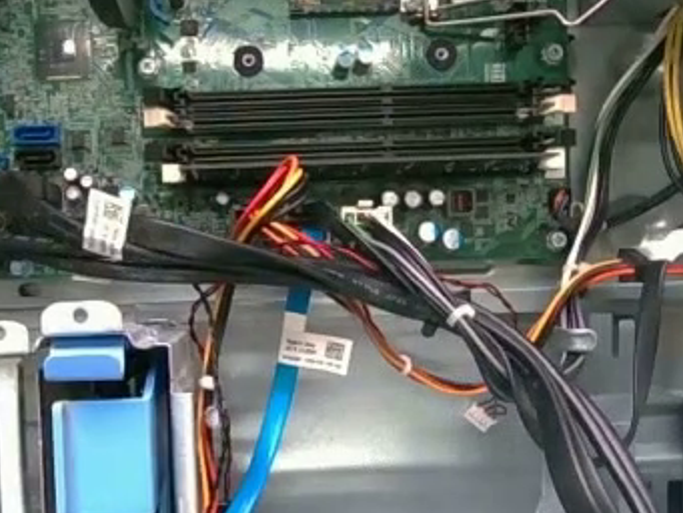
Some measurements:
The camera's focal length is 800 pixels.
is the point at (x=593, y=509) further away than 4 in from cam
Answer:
yep
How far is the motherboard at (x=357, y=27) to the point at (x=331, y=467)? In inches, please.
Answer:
7
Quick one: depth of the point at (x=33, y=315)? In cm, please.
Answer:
31
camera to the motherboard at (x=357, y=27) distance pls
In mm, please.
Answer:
321
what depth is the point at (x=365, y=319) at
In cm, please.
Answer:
29
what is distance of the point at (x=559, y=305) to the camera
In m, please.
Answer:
0.30
